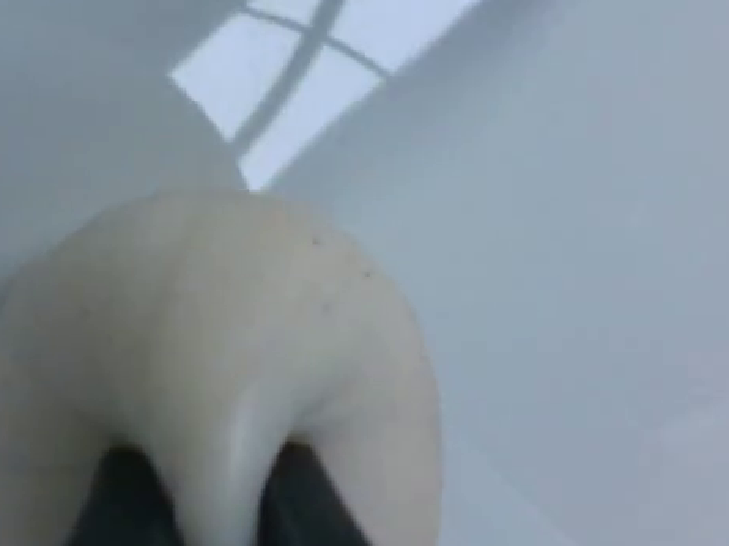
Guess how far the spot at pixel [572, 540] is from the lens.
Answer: 190 millimetres
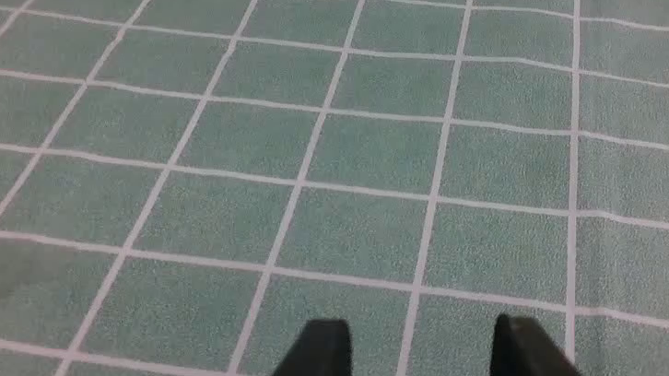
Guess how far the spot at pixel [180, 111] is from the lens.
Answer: 341 millimetres
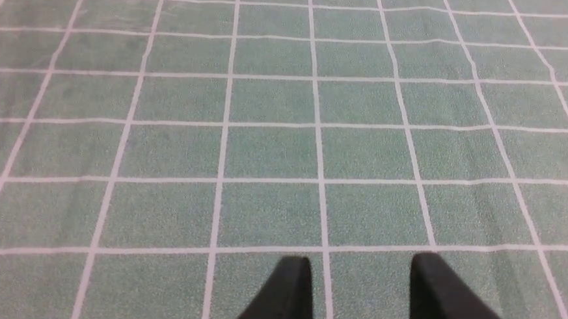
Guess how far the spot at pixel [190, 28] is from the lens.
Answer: 371 millimetres
